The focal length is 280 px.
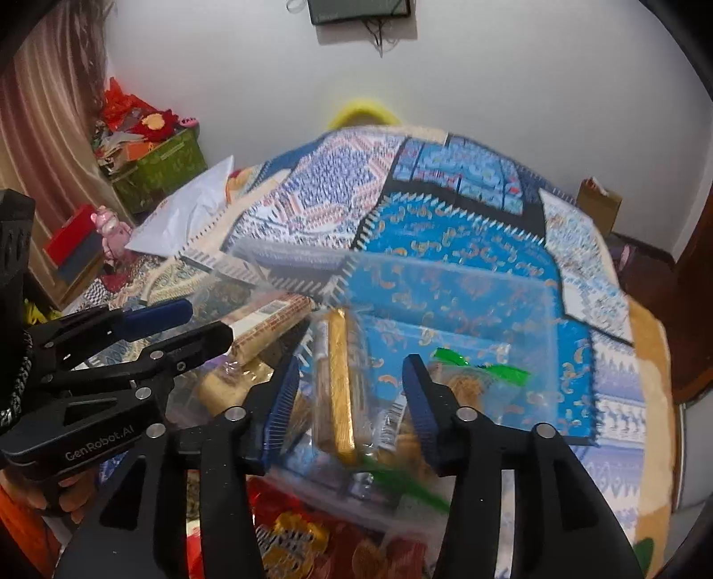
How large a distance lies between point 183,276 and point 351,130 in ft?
1.23

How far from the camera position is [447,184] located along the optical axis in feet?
1.08

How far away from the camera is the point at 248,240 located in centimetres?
33.5

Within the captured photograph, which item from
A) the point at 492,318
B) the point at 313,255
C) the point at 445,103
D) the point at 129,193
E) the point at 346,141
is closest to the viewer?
the point at 492,318

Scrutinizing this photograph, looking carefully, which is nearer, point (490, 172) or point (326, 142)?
point (490, 172)

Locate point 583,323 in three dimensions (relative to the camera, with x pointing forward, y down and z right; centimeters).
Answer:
(19.0, 2.6, 22.3)

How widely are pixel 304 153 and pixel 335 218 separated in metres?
0.23

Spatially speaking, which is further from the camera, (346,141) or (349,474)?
(346,141)

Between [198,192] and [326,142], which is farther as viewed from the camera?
[198,192]

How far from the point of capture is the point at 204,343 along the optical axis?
125mm

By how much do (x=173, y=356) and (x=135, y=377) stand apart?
0.082 feet

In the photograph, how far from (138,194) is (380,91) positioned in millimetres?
1311

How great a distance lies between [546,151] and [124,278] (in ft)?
5.59

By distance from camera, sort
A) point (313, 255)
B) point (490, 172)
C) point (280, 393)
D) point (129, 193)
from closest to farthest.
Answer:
point (280, 393) → point (313, 255) → point (490, 172) → point (129, 193)

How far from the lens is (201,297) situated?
12.03 inches

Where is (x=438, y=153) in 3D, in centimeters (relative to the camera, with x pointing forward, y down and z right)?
(36.7, -21.7, 13.8)

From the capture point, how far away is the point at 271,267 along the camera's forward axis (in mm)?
314

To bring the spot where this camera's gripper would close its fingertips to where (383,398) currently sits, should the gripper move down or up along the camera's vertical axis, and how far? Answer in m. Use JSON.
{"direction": "down", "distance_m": 0.041}

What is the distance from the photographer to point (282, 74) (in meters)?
0.93

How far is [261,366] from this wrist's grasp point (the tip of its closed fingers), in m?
0.08

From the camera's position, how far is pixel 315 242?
31.7 cm

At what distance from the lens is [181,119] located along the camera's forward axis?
1139 mm

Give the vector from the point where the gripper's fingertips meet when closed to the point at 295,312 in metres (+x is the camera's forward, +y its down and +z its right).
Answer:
(0.099, -0.022, -0.046)

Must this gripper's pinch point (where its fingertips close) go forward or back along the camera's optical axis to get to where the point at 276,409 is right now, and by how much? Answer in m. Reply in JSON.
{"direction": "back", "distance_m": 0.045}

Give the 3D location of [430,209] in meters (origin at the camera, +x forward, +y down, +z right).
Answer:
(0.314, -0.104, 0.099)

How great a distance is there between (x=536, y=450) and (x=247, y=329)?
18.0 cm

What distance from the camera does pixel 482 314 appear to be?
21.8 cm
